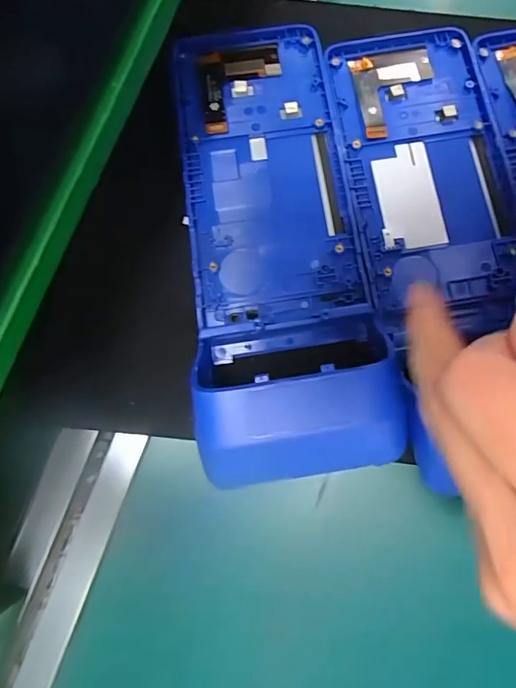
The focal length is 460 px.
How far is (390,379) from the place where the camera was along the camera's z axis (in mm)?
167

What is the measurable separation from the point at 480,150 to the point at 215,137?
0.138 meters

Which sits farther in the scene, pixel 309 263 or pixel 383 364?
pixel 309 263

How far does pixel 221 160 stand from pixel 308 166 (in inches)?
1.77

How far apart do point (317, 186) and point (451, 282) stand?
0.083 m

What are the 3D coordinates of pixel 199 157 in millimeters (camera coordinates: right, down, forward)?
(-30, -96, 230)

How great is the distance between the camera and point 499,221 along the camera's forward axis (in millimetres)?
216

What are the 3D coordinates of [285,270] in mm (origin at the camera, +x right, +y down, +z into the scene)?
(13, -36, 221)

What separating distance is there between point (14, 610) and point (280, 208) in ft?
0.705

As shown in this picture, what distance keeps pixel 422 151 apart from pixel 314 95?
65 mm

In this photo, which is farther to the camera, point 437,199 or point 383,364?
point 437,199

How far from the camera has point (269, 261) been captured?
0.222m

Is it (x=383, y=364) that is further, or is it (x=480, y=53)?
(x=480, y=53)

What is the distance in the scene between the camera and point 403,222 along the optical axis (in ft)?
0.719

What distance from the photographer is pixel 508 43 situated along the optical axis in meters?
0.226

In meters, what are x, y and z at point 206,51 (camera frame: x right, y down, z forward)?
(-0.029, -0.161, 0.239)

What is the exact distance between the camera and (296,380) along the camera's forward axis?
0.560 ft

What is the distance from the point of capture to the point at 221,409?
17.1 centimetres

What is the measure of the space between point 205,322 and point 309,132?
113 millimetres

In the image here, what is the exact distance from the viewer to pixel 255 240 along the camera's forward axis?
0.225 meters

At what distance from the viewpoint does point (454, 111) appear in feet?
0.722
